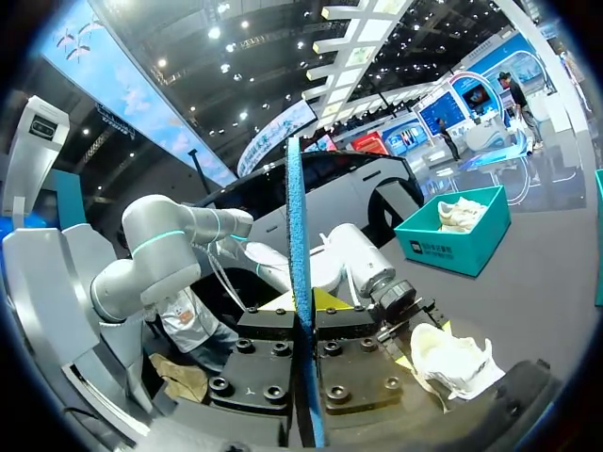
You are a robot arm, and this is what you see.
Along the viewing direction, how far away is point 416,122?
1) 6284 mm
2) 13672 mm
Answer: 1
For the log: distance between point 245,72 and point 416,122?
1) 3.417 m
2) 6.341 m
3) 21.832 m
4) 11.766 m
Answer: 2
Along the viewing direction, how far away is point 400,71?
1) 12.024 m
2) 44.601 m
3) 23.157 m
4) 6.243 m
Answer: 4
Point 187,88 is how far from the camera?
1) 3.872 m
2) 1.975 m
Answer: 1
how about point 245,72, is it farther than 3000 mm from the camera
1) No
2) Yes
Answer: 2
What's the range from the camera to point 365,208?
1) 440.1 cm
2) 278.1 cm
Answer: 2
